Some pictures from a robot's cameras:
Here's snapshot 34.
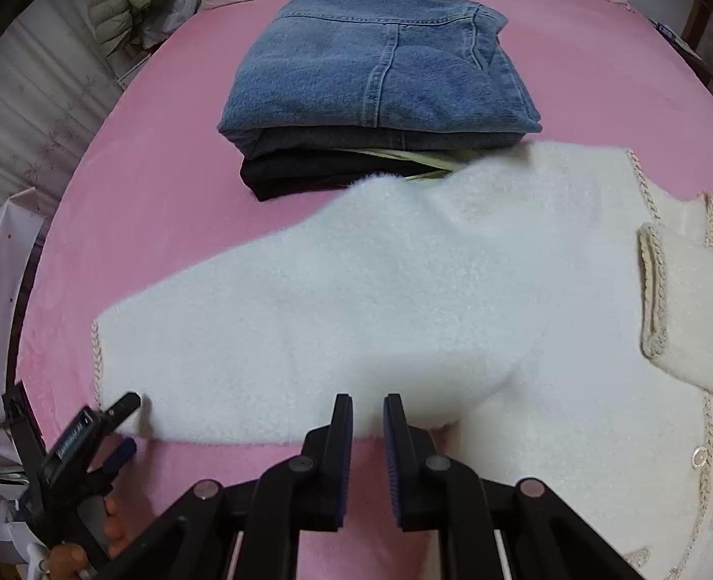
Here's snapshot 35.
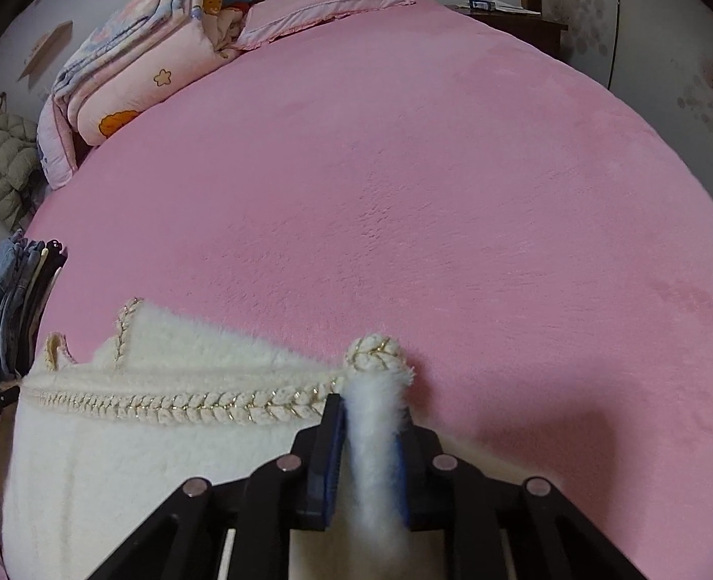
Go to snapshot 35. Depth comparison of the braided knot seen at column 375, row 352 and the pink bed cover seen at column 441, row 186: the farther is the pink bed cover.
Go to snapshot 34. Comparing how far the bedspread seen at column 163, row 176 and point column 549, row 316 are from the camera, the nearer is point column 549, row 316.
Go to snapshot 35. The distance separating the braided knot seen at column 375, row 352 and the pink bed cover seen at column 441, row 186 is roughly 0.118 metres.
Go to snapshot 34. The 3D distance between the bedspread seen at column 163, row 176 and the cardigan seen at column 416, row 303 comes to 0.385 metres.
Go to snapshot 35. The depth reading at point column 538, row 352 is 0.113 metres.
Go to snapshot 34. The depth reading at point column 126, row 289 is 0.299 metres.
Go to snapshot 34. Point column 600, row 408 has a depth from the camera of 0.166 metres.
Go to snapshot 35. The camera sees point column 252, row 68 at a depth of 0.558 metres.
